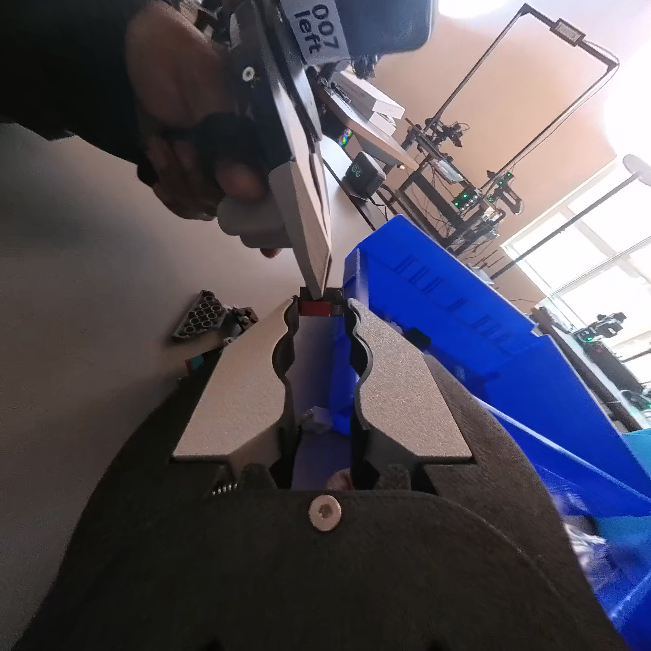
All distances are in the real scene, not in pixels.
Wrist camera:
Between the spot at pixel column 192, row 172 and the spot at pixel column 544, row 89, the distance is 424.5 cm.
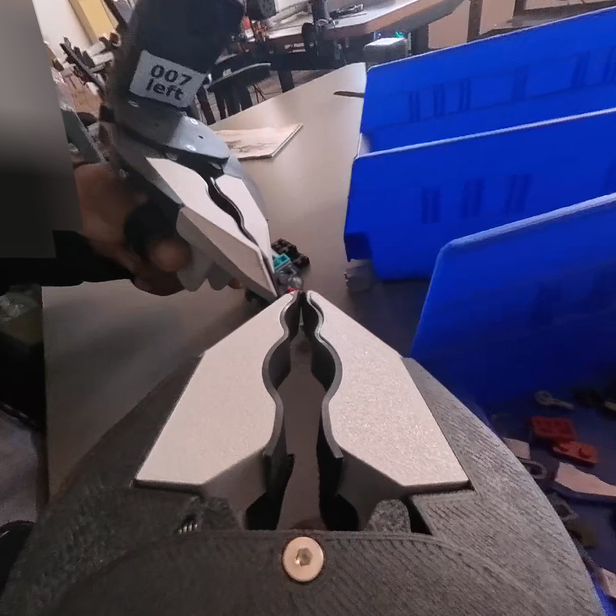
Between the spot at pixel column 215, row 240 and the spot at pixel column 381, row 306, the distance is 13.1 cm.
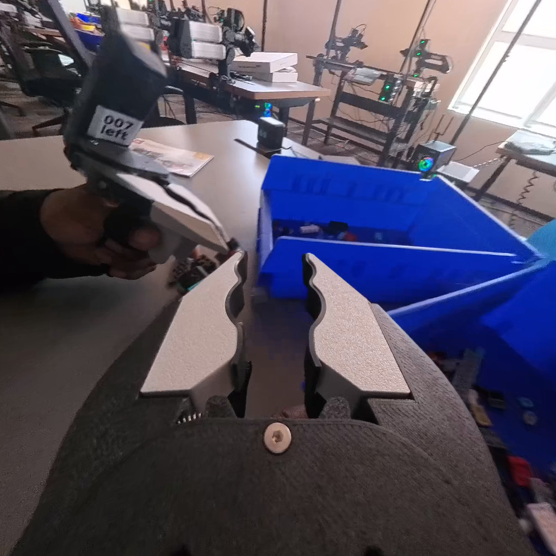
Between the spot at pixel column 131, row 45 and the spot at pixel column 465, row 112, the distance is 400.0 cm.
